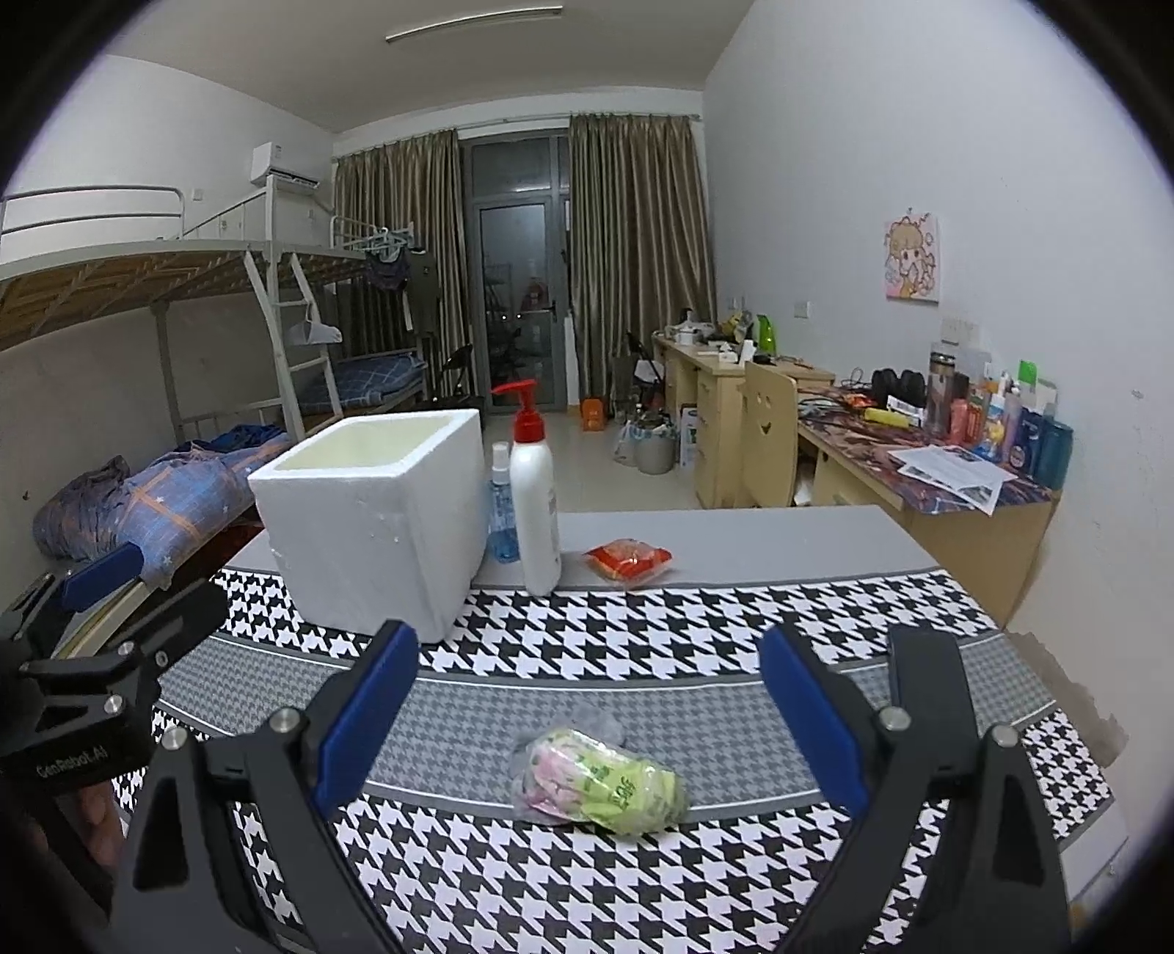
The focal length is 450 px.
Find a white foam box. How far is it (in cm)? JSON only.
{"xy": [373, 511], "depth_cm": 30.5}
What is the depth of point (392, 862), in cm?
17.9
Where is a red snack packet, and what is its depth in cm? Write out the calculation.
Location: (625, 561)
Opposite edges: (591, 549), (660, 572)
Size in pixels = √((660 - 591)² + (572 - 549)²) = 73 px
Real size ≈ 7.5 cm
Distance from the camera = focal length × real size / size in pixels = 450 × 7.5 / 73 = 46.2 cm
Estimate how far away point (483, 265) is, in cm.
351.2
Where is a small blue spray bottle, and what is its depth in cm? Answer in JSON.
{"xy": [499, 551], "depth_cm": 48.4}
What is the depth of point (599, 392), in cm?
376.3
